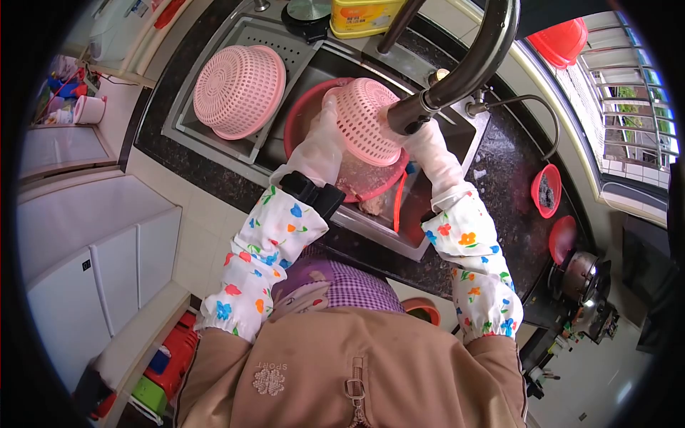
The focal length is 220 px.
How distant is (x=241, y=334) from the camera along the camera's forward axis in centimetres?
18.6

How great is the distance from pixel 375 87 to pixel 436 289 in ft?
1.72

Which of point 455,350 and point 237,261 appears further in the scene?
point 237,261

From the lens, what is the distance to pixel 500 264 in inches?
11.35

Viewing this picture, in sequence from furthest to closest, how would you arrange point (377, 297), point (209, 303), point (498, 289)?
1. point (377, 297)
2. point (498, 289)
3. point (209, 303)

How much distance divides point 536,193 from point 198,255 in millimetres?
1844

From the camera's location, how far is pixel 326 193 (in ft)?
1.05

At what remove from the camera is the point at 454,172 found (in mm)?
314

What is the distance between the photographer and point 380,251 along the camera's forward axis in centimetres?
50.5

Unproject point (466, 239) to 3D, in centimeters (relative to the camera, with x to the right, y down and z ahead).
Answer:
(17.8, 4.1, 30.5)

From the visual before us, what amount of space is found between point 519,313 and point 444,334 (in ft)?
0.45

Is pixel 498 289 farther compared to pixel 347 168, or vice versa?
pixel 347 168

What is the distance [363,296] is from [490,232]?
0.24m

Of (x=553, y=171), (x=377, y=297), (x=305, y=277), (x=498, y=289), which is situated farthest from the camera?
(x=553, y=171)

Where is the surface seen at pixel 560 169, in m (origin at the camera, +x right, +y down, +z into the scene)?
(0.696, -0.145, 0.462)

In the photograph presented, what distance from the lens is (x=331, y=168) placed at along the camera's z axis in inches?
13.31

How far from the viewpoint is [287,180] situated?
0.32m

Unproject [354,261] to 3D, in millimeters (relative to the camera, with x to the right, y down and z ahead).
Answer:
(6, 115, 507)

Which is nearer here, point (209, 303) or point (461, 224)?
point (209, 303)

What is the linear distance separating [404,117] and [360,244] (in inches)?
12.17

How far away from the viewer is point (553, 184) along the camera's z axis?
494 millimetres

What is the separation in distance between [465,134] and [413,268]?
0.38 m

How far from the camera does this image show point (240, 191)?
43.3cm
